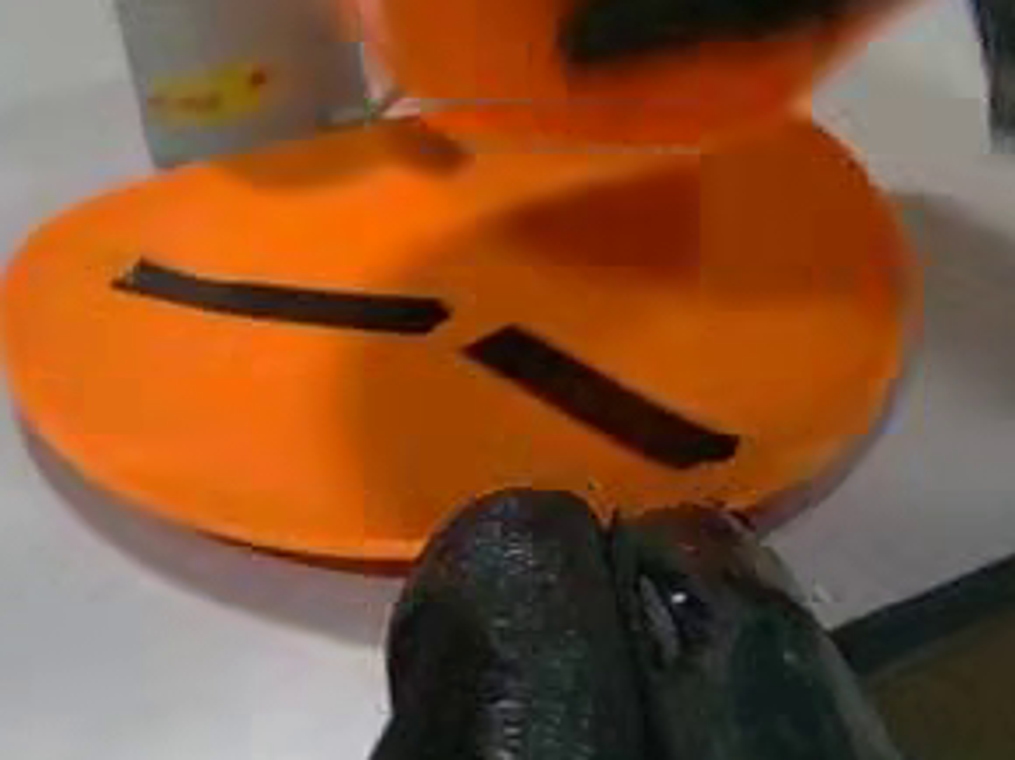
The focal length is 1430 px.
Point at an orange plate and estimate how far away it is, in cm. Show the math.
Location: (736, 278)
Opposite edges: (16, 399), (909, 263)
Size in the image = sqrt((909 - 16)^2 + (399 - 263)^2) = 903 px
True size ≈ 21.2 cm
Depth = focal length * true size / size in the image = 1430 * 21.2 / 903 = 33.6 cm
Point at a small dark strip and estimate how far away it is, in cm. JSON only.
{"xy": [519, 355], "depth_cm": 34.2}
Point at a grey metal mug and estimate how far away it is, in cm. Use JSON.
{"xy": [239, 57], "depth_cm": 41.9}
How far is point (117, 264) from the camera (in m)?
0.382
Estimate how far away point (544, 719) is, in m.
0.066
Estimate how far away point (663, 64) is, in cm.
27.5
